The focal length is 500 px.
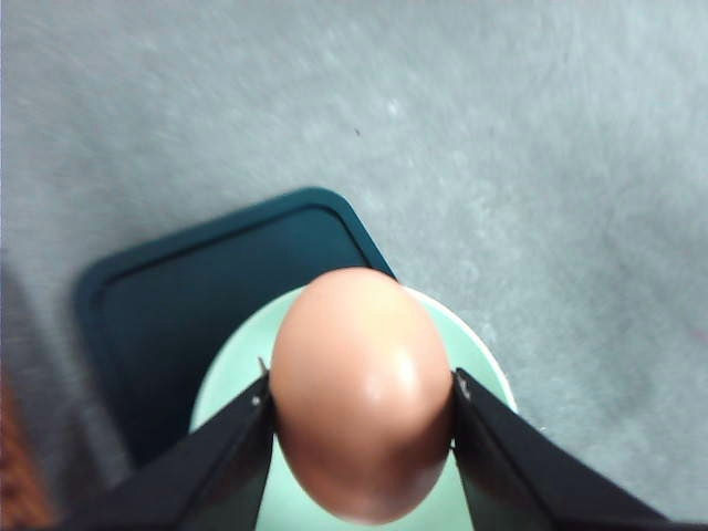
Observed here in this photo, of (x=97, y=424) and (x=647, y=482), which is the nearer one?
(x=97, y=424)

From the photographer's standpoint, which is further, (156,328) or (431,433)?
(156,328)

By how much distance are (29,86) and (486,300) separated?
31.7cm

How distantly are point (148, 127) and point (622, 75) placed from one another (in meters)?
0.404

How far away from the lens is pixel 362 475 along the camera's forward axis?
0.099m

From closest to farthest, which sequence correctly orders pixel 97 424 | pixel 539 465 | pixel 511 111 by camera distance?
pixel 539 465, pixel 97 424, pixel 511 111

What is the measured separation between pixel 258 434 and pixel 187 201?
22.9 centimetres

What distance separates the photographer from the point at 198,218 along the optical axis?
30.0 centimetres

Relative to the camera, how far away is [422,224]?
33.5cm

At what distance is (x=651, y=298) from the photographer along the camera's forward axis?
1.153 ft

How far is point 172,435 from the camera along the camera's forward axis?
0.239m

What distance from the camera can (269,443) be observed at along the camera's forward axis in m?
0.112

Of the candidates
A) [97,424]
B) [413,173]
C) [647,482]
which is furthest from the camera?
[413,173]

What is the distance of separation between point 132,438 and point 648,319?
32.1 centimetres

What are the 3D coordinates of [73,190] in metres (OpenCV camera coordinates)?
(-0.169, -0.043, 0.291)

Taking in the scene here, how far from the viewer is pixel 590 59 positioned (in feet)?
1.511

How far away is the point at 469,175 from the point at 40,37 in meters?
0.306

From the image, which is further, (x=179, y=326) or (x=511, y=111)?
(x=511, y=111)

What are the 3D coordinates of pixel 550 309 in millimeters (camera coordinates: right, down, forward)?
(119, 29, 328)

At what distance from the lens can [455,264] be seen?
0.326m

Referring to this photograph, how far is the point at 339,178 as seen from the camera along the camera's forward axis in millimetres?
336

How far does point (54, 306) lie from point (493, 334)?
244 mm

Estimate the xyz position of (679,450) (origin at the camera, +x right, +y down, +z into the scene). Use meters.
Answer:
(0.187, 0.112, 0.303)
